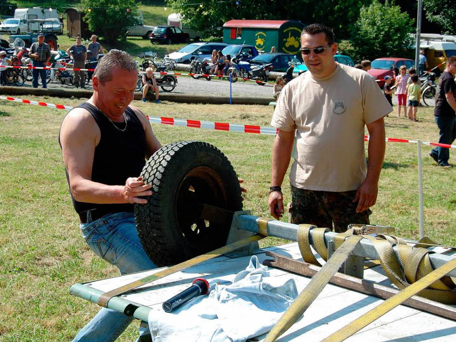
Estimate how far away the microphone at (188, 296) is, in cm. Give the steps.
Edge pixels: (162, 306), (208, 283)
Real size across the view ≈ 19.6 cm
Size in the image = √((208 - 162)² + (306 - 283)²) = 51 px
Focal length ≈ 550 px
Depth = focal length · real size / size in the image = 550 · 19.6 / 51 = 211.4 cm
